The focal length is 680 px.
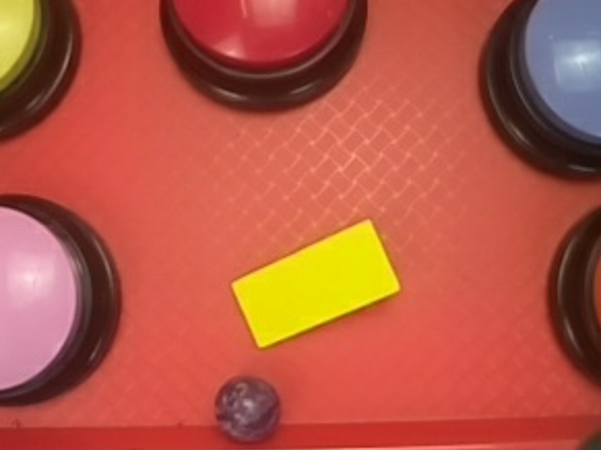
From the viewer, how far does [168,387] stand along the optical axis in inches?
10.91

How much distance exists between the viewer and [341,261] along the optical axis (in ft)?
0.86

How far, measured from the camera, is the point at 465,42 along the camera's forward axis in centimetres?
30.0

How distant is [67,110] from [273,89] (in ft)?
0.29

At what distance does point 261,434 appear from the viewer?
0.837ft

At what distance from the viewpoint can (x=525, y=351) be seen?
28.0 cm

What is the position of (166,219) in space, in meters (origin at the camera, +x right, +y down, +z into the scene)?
(-0.056, -0.002, 0.287)

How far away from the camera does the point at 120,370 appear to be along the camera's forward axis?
10.94 inches

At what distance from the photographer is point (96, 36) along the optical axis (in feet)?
0.98

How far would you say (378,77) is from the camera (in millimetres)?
297

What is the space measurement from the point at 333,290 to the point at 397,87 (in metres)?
0.09

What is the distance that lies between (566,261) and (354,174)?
0.309 feet

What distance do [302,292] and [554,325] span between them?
0.11 m

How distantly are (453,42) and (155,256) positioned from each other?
157mm

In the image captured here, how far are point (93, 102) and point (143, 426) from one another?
138 millimetres

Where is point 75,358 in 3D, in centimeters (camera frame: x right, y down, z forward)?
(-8.7, 5.1, 25.9)

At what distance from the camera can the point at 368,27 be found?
0.30 meters

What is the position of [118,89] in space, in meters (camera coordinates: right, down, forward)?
(-0.077, -0.057, 0.295)
